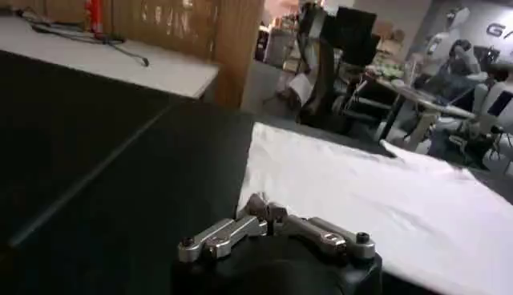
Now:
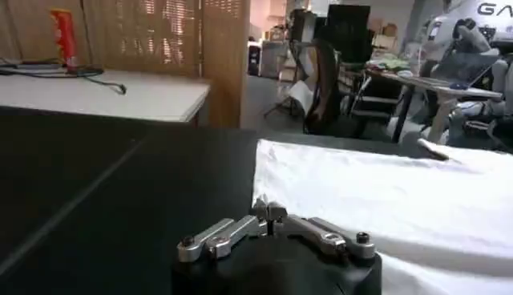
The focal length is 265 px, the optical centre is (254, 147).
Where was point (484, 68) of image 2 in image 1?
[465, 90]
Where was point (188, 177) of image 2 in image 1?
[201, 139]
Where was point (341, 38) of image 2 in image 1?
[344, 41]
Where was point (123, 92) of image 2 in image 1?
[145, 65]
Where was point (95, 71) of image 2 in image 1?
[118, 40]
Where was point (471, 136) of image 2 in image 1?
[450, 150]
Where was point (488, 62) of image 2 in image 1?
[469, 85]
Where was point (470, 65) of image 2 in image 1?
[454, 85]
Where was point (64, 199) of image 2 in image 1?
[119, 139]
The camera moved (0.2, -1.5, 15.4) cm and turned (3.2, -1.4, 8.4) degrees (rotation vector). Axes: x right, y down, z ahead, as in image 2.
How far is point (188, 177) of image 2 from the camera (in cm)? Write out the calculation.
Same point in image 1: (201, 139)
Lens distortion: small
Corrected for the turn = (201, 139) rotated by (-3.2, 1.4, -8.4) degrees = (208, 161)
Shift in x = 208 - 188 = 20 px
Pixels from centre = 208 - 254 = -46 px
Depth = (focal length * move right - pixels from centre * move ahead) / shift = (265 * 0.2 - (-46) * 15.4) / 20 = (53 - (-708.4)) / 20 = 761.4 / 20 = 38.1 cm
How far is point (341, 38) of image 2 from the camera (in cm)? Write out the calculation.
Same point in image 1: (344, 41)
Lens distortion: small
Corrected for the turn = (344, 41) rotated by (-3.2, 1.4, -8.4) degrees = (334, 45)
Shift in x = 334 - 341 = -7 px, too small to triangulate
Depth by eye ~ 222.6 cm
